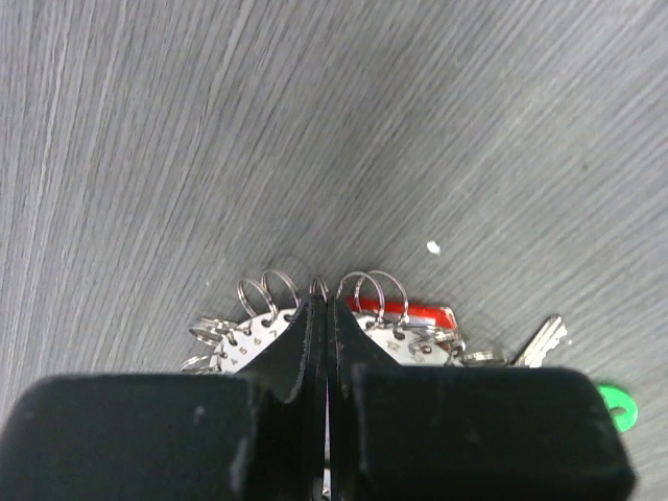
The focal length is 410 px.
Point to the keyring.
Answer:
(261,329)

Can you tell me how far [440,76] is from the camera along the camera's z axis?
0.381ft

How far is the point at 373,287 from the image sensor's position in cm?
15.8

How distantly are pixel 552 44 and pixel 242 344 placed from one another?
154mm

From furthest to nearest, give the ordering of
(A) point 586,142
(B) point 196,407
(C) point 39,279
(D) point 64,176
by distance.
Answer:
(C) point 39,279, (D) point 64,176, (A) point 586,142, (B) point 196,407

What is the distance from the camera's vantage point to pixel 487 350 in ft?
0.527

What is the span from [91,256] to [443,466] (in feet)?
0.645

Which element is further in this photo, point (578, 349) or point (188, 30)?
point (578, 349)

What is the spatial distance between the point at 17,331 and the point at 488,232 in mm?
255

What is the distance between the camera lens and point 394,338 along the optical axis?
15.7 centimetres

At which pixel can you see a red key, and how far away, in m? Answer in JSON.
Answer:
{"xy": [423, 312], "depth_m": 0.156}

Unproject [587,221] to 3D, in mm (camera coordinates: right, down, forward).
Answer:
(79, -10, 127)

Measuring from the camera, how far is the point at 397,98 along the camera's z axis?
0.122m

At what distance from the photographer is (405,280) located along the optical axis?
153 mm

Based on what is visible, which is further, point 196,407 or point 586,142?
point 586,142

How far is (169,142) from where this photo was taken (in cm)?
14.7

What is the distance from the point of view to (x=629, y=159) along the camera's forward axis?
0.116m

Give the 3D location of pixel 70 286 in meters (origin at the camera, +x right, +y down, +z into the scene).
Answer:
(-0.130, 0.017, 0.200)

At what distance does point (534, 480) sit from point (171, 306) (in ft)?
0.605
